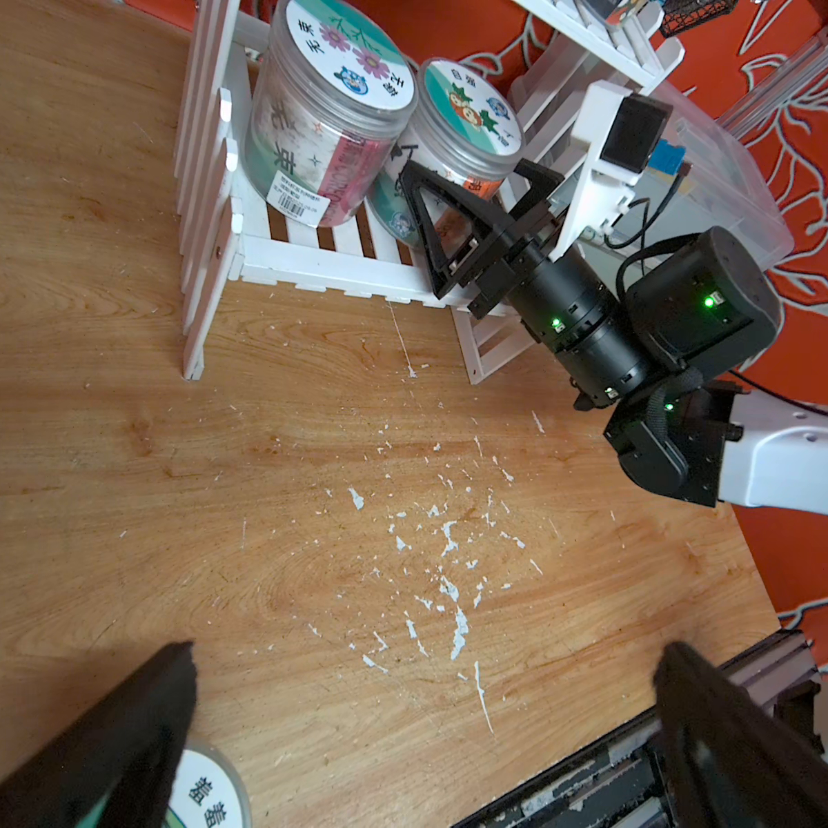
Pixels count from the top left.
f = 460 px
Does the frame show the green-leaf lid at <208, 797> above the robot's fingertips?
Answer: no
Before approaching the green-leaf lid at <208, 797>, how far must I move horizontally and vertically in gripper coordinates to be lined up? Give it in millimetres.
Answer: left by 94mm, down by 150mm
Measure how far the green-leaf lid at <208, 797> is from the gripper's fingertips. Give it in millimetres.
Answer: about 183mm
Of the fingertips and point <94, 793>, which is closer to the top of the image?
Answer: the fingertips
